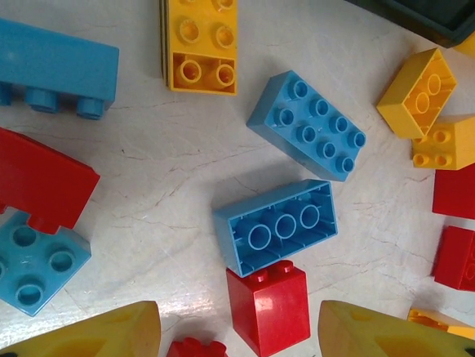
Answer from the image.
Input: For the red block at pixel (25,176) to be kept by the crop, which half of the frame should be trimmed off, right or left?
Output: right
Input: Going from the bottom of the image toward the top, which do you get to later: the red block at pixel (25,176) or the blue brick at pixel (292,116)?
Output: the blue brick
Input: Calling sorted(objects, key=lambda o: o.y) on pixel coordinates with y pointing down, which is first, the red block at pixel (25,176) or the blue brick at pixel (292,116)?
Output: the blue brick
Input: If the robot exchanged the positions of the red block at pixel (25,176) and the blue brick at pixel (292,116), would the red block at pixel (25,176) appear on the right or left of the blue brick at pixel (292,116)?
Output: right
